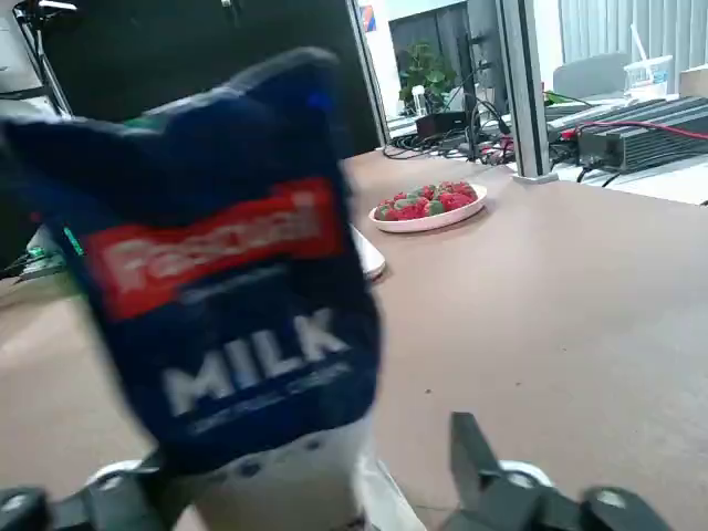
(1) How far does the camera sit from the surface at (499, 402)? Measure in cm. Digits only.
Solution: 25.4
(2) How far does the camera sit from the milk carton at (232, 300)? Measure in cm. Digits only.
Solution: 9.3
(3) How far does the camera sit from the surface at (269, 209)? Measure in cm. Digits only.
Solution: 9.3
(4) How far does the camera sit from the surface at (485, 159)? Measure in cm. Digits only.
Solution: 99.0
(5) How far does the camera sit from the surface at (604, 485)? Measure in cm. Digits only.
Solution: 19.2
